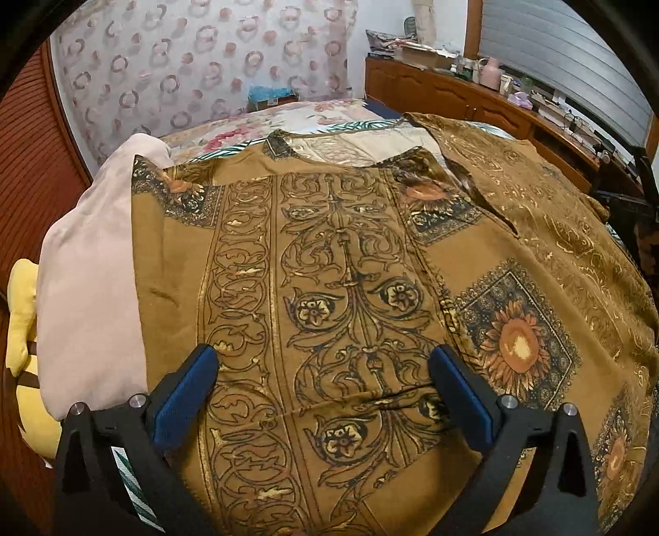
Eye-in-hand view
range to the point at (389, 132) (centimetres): 25.7
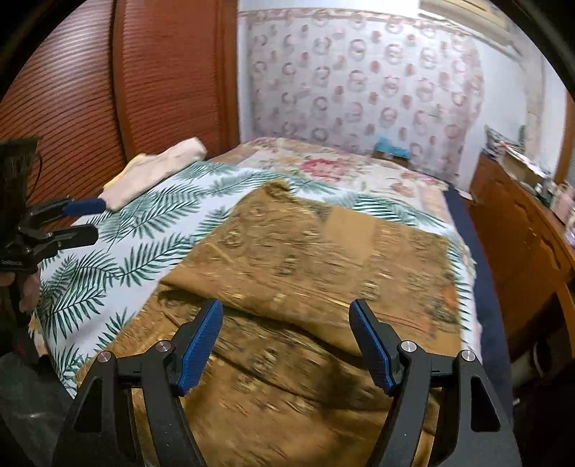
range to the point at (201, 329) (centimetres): 8.6
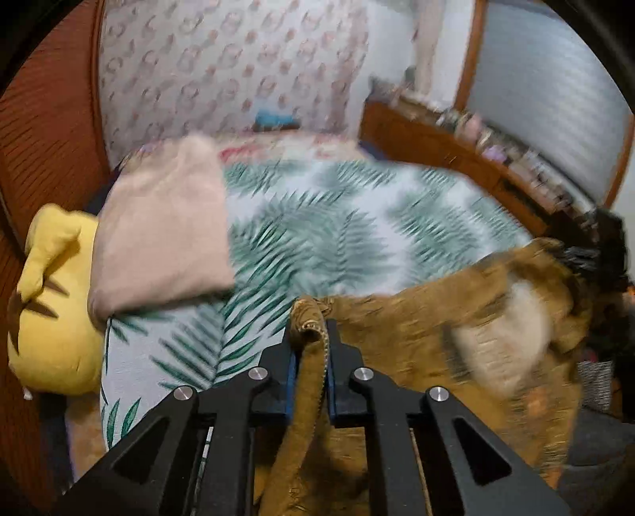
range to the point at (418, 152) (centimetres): 158.0
